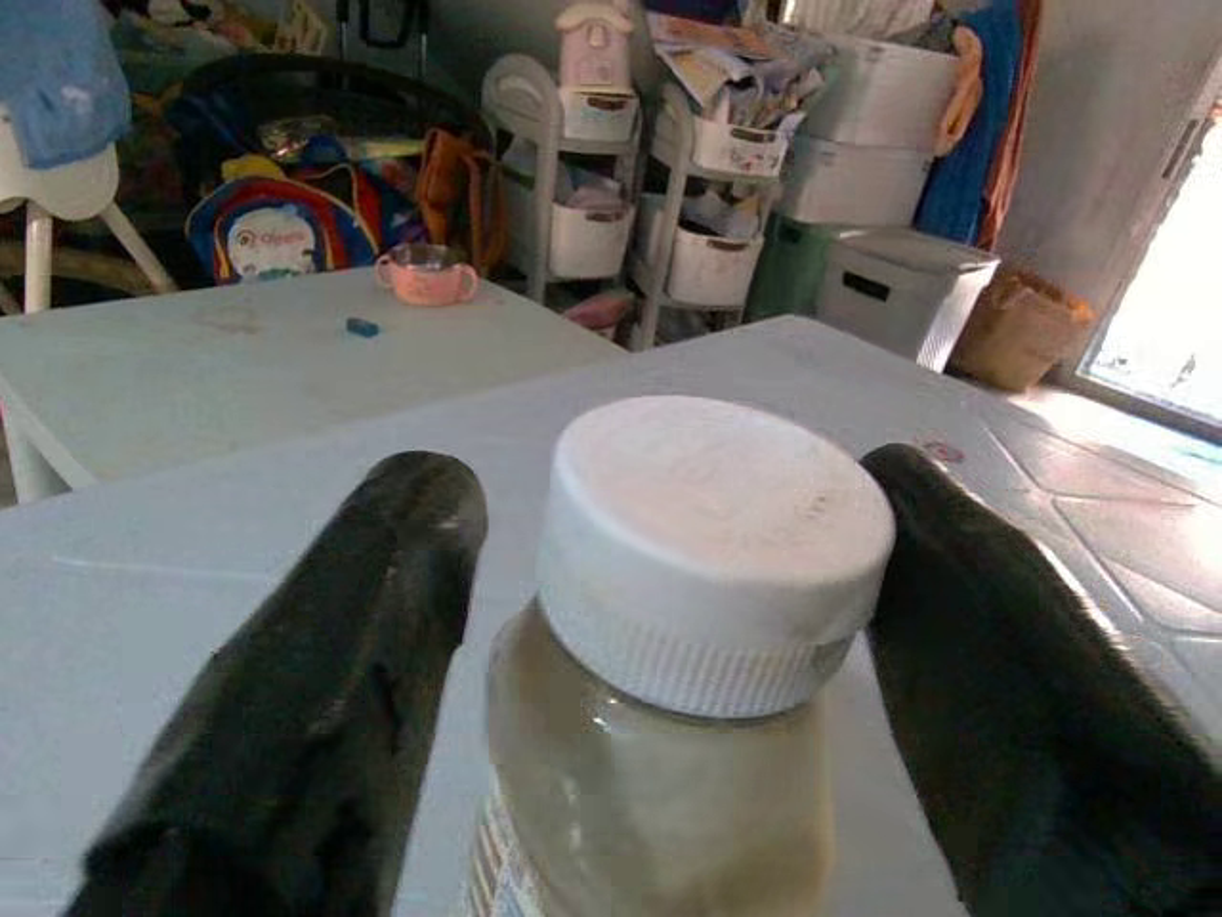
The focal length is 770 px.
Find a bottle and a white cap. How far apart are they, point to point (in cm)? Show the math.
Bottle: at (669, 709), depth ≈ 7.5 cm
White cap: at (711, 545), depth ≈ 6.9 cm
Difference across the image ≈ 1.7 cm
Depth difference = 7.5 - 6.9 = 0.6 cm
Total distance = √(difference across the image² + depth difference²) = √(1.7² + 0.6²) = 1.8 cm
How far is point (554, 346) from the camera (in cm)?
106.7
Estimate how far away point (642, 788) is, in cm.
8.0
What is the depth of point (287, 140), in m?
1.367
